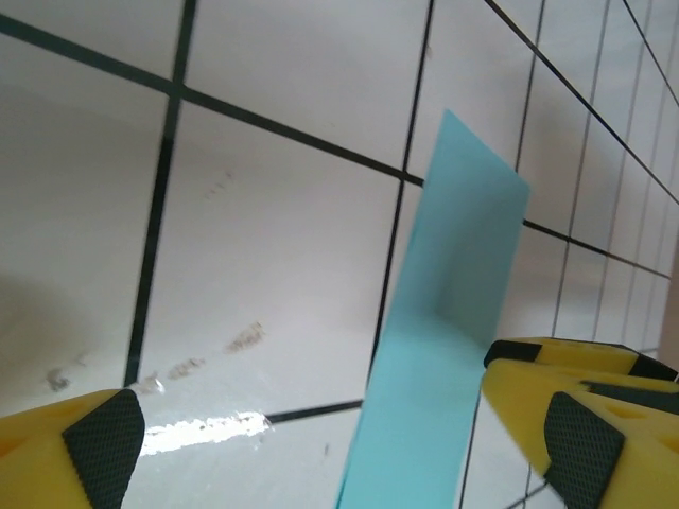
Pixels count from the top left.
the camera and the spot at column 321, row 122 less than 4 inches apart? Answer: No
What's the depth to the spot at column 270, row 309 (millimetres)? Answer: 144 millimetres
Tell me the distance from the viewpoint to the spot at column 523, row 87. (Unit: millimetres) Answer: 243 millimetres
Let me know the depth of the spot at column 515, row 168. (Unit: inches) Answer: 9.7 inches
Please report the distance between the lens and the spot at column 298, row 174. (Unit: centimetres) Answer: 14.5 centimetres
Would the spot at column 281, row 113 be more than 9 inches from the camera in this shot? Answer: No
